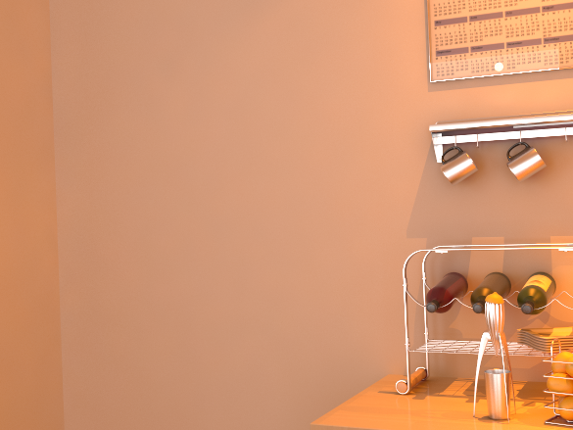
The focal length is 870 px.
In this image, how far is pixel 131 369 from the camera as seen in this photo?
9.65 ft

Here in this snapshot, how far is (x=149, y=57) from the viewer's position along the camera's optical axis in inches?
114

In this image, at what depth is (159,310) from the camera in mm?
2894

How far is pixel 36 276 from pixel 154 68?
82 cm

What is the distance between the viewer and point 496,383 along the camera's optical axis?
1996mm

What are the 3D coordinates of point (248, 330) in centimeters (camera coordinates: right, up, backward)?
(-12, -37, -276)

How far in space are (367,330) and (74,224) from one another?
112cm

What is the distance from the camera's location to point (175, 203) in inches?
113

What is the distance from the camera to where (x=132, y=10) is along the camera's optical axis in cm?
291

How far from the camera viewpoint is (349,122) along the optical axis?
2616 millimetres

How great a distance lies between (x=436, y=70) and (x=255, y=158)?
62cm

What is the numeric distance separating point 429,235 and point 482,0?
2.22 ft

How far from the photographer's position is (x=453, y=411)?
209 cm

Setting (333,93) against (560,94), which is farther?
(333,93)

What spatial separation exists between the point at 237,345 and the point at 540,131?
1130 millimetres

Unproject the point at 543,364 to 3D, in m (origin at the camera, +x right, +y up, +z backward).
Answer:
(0.70, -0.41, -2.41)

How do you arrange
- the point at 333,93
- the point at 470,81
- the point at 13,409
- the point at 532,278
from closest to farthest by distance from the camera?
the point at 532,278 → the point at 470,81 → the point at 333,93 → the point at 13,409

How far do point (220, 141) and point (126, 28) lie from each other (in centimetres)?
53

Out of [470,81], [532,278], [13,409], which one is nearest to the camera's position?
[532,278]

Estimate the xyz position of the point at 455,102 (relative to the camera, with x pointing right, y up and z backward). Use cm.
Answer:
(48, 32, -249)

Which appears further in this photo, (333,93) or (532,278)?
(333,93)

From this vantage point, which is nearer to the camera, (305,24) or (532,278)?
(532,278)

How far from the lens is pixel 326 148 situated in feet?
8.68
